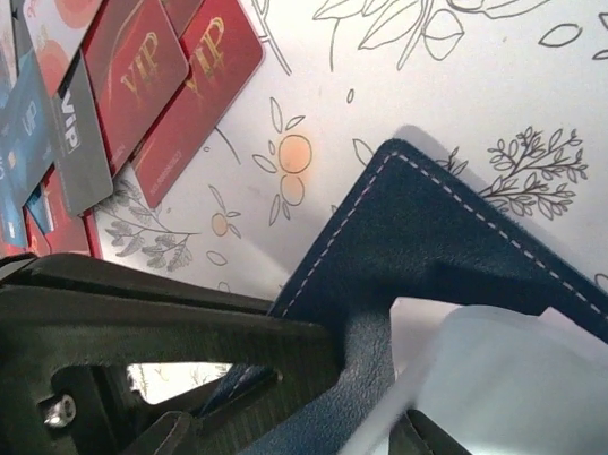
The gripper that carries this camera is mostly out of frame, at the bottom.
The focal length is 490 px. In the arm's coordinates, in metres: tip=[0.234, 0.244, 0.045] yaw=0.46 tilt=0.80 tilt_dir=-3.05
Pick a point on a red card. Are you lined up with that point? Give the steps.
Red card: pixel (219, 40)
Where the gripper would land if it went straight down: (390, 387)
Gap right in the picture ≈ -0.068 m
Gap up in the picture ≈ 0.093 m
Picture right, in the arm's axes = (cos(yaw), sin(yaw)) = (cos(0.46), sin(0.46)) = (0.896, 0.444)
Picture up, in the arm's axes = (-sin(yaw), cos(yaw)) = (-0.444, 0.896)
Move = gap right · picture right + gap up · picture up = -0.068 · (0.896, 0.444) + 0.093 · (-0.444, 0.896) = (-0.102, 0.053) m
Target = tip + move = (0.234, 0.244) + (-0.102, 0.053) = (0.132, 0.297) m
Distance to move = √((-0.102)² + 0.053²) = 0.115 m
Lined up (within 0.02 m)? 0.115 ≥ 0.02, so no
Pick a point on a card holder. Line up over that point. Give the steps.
Card holder: pixel (416, 240)
Where the gripper would land if it went straight down: (390, 387)
Gap right in the picture ≈ 0.004 m
Gap up in the picture ≈ 0.036 m
Picture right, in the arm's axes = (cos(yaw), sin(yaw)) = (cos(0.46), sin(0.46)) = (0.896, 0.444)
Picture up, in the arm's axes = (-sin(yaw), cos(yaw)) = (-0.444, 0.896)
Move = gap right · picture right + gap up · picture up = 0.004 · (0.896, 0.444) + 0.036 · (-0.444, 0.896) = (-0.012, 0.034) m
Target = tip + move = (0.234, 0.244) + (-0.012, 0.034) = (0.222, 0.278) m
Distance to move = √((-0.012)² + 0.034²) = 0.036 m
Already lined up (within 0.02 m)? 0.036 ≥ 0.02, so no
